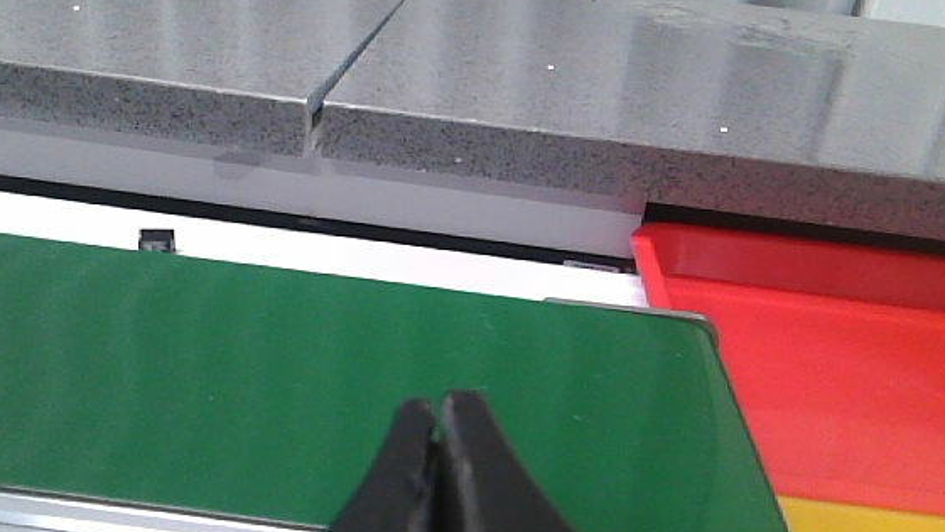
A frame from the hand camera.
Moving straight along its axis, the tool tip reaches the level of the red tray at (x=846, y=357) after 336mm.
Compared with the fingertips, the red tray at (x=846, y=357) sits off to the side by 234mm to the right.
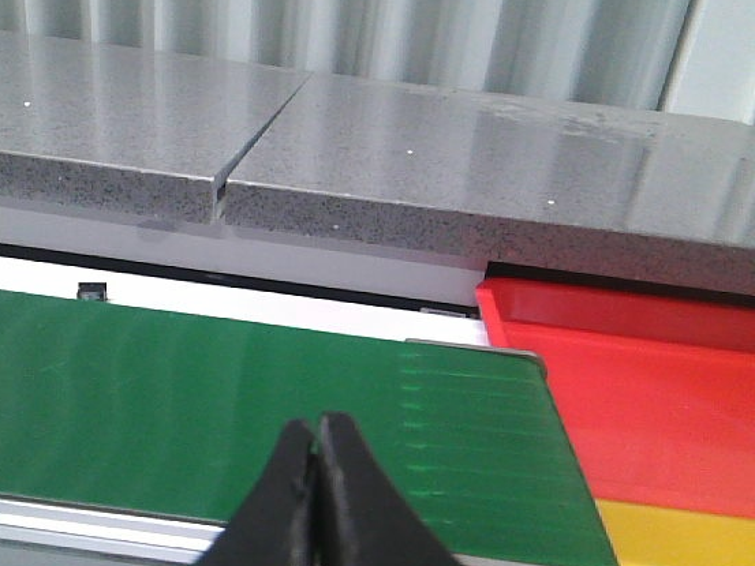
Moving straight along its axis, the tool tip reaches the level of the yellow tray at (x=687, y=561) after 170mm.
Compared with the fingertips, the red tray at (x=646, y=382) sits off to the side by 236mm to the right.
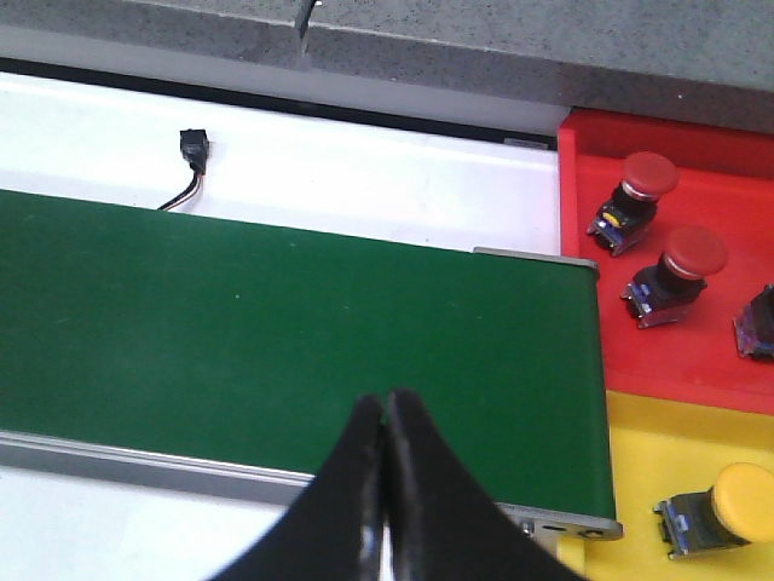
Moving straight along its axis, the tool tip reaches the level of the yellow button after 132mm.
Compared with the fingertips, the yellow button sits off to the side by 160mm to the right.
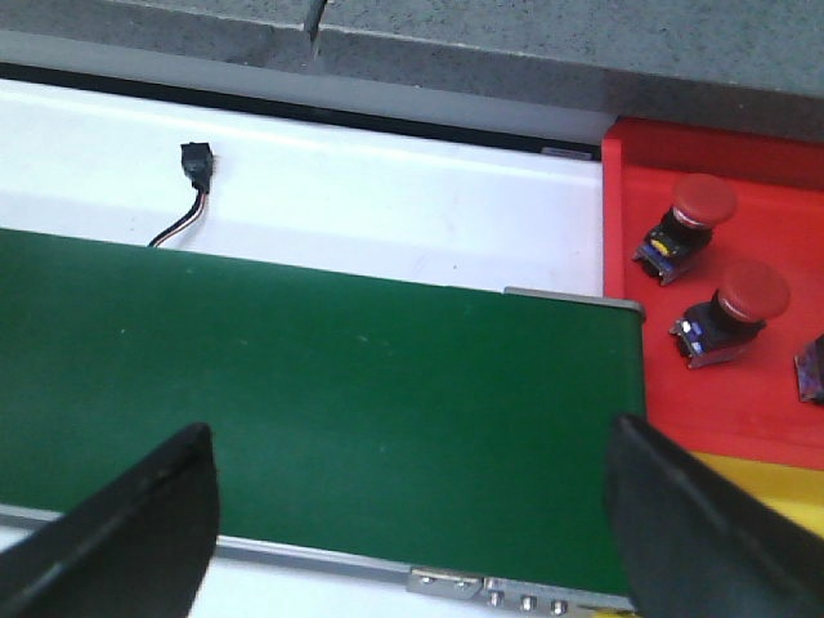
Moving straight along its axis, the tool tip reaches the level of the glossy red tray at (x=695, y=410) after 245mm.
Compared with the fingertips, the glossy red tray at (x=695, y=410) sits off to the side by 172mm to the right.
